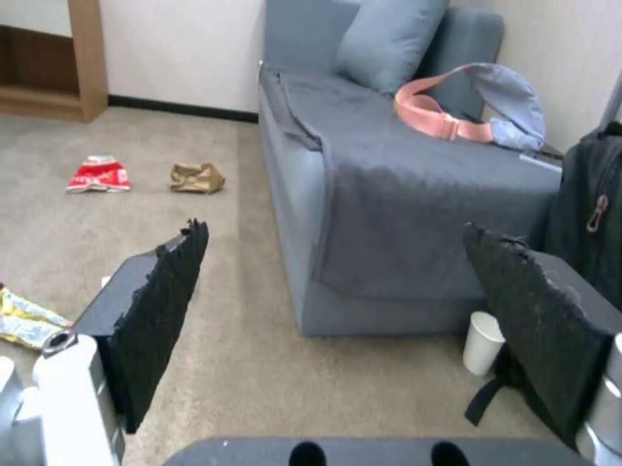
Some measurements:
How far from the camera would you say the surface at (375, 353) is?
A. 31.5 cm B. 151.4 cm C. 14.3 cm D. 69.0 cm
D
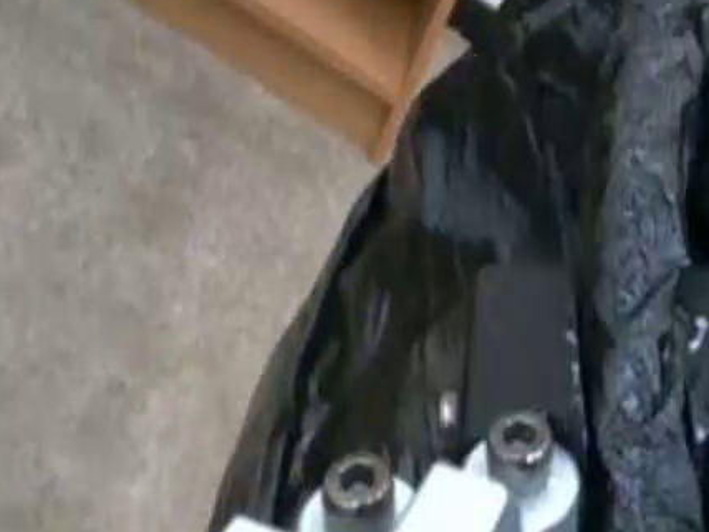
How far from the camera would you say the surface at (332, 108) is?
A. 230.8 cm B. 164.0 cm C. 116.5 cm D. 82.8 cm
D
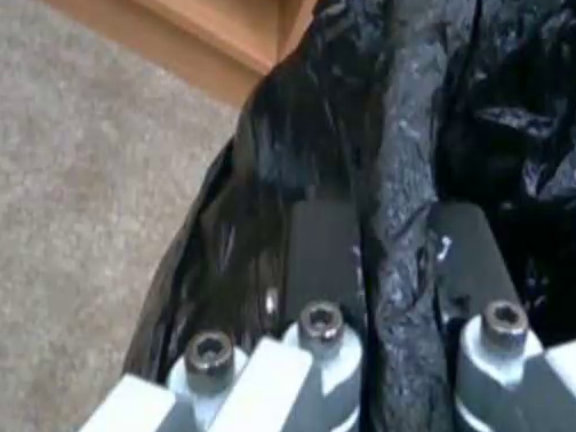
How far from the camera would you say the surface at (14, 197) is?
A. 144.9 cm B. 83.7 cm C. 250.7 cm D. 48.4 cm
D
